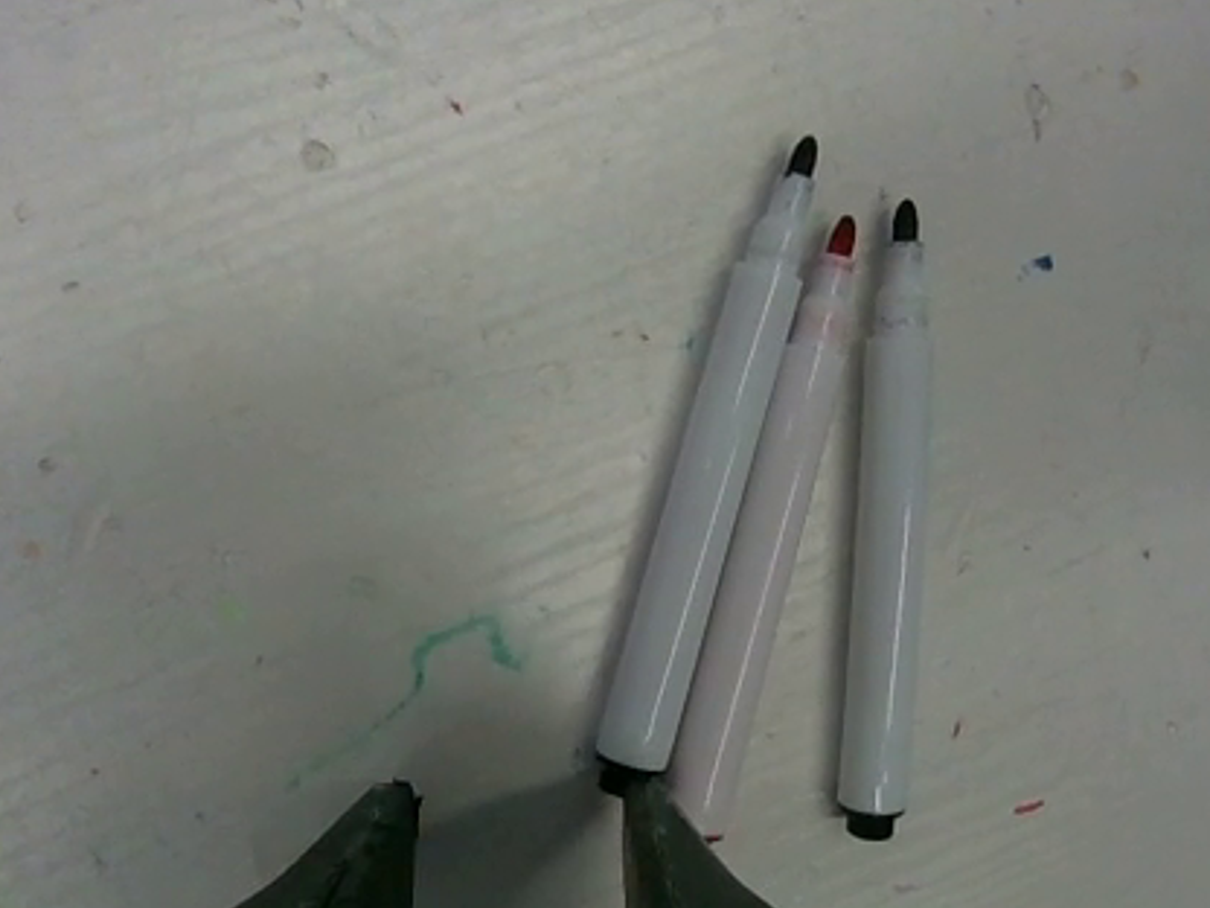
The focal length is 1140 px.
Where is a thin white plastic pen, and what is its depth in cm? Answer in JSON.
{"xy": [647, 697], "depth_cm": 15.4}
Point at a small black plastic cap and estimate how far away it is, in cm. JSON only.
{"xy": [874, 827], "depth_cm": 16.5}
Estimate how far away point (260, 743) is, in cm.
14.5
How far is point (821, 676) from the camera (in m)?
0.164
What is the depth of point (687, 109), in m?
0.141
